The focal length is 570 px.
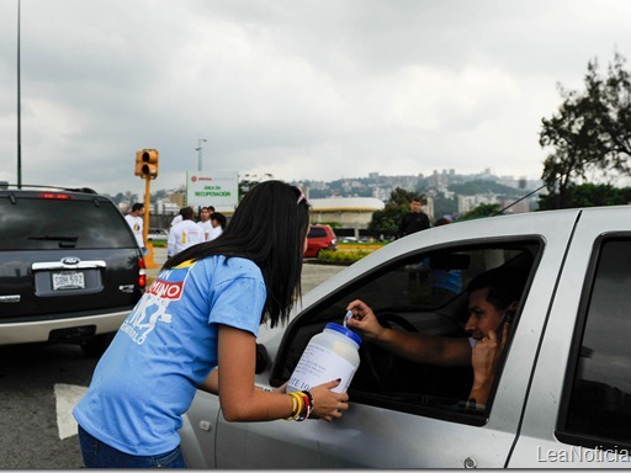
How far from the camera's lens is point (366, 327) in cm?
193

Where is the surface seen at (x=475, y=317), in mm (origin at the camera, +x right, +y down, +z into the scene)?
(584, 296, 2091)

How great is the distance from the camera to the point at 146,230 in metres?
13.7

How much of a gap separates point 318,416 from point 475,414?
440 mm

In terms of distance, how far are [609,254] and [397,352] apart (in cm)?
86

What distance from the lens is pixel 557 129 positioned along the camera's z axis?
66.6ft

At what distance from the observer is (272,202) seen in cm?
164

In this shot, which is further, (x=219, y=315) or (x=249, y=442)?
(x=249, y=442)

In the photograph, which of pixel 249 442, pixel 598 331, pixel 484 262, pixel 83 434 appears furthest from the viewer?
pixel 484 262

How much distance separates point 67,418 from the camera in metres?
4.14

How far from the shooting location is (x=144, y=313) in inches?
63.8

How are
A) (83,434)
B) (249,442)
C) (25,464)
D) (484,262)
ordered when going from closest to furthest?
1. (83,434)
2. (249,442)
3. (484,262)
4. (25,464)

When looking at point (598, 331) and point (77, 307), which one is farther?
point (77, 307)

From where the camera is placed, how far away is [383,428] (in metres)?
1.64

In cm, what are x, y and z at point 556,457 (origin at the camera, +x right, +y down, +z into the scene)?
(55, 50, 130)

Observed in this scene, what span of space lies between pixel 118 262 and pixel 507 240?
4317 millimetres

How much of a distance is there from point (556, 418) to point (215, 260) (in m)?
0.93

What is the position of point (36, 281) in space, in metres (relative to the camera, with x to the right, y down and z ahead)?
(-2.28, 0.37, 4.72)

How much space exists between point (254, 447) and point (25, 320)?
340cm

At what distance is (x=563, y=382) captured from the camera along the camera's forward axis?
134 centimetres

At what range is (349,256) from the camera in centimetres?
2052

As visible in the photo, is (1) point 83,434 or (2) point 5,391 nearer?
(1) point 83,434

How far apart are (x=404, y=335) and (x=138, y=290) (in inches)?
151
